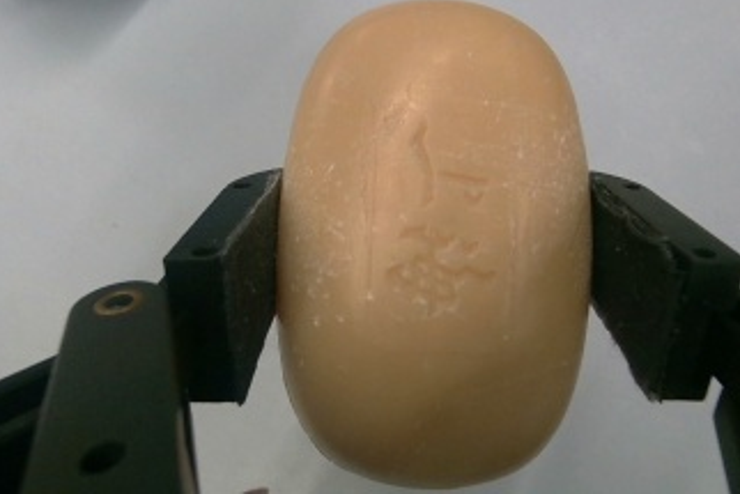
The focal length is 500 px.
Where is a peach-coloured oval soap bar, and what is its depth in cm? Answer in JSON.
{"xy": [435, 219], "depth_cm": 7.8}
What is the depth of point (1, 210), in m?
0.190
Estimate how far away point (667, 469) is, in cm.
16.0
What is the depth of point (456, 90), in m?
0.083
